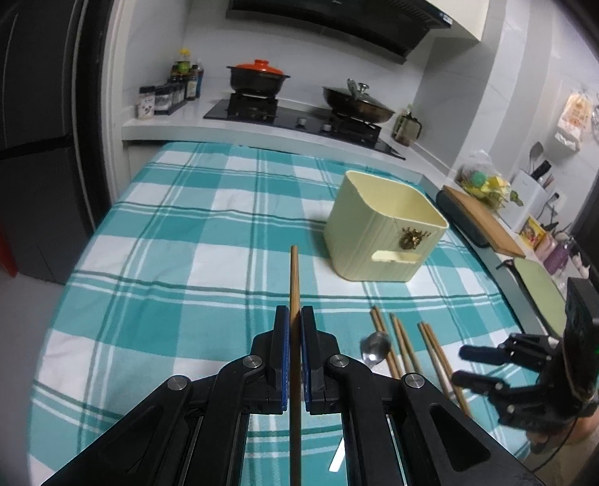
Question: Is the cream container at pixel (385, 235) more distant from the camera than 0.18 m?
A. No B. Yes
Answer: B

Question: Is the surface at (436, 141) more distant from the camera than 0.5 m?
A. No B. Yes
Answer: B

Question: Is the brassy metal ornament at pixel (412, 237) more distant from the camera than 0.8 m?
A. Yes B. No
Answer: B

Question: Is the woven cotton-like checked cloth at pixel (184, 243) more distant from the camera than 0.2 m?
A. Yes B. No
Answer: A

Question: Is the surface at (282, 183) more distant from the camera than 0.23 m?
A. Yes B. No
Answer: A

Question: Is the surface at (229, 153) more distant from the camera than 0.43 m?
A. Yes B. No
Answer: A

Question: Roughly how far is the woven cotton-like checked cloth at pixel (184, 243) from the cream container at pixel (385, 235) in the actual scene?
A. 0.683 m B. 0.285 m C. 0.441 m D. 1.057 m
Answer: B

